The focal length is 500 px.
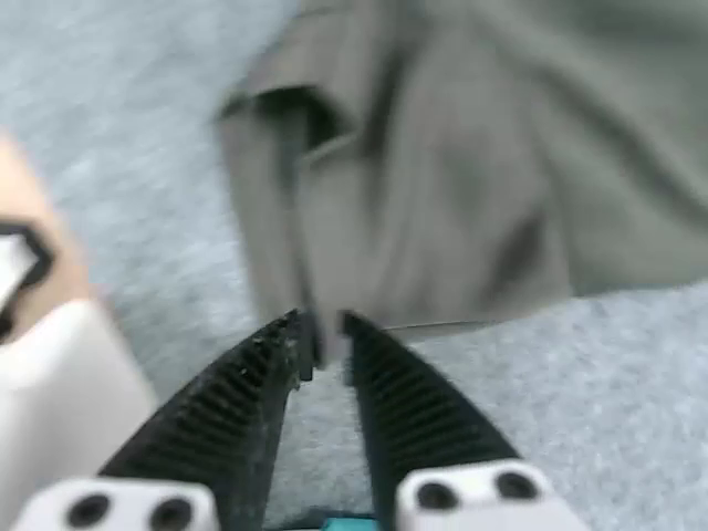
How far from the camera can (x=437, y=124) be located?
15.6 cm

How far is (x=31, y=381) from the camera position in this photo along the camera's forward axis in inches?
5.62

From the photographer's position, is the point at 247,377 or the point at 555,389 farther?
the point at 555,389

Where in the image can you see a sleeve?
(288, 166)

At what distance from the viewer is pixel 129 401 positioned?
0.551 ft

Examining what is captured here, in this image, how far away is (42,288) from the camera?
15.0 cm

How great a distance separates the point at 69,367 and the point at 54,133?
6.8 centimetres

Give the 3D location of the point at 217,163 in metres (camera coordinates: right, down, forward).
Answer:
(-0.038, -0.029, 0.148)

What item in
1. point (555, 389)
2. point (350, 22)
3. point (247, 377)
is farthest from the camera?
point (555, 389)

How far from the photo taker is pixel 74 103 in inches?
5.36

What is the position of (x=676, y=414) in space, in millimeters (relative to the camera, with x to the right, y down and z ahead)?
(152, 71, 232)

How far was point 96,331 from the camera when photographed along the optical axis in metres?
0.156

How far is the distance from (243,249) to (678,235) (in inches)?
6.20

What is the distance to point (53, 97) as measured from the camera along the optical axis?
13.5 cm

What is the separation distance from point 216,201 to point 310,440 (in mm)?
102

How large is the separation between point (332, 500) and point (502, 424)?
0.079m

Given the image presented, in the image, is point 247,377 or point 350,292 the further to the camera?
point 350,292

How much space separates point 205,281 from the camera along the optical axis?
16.2 cm
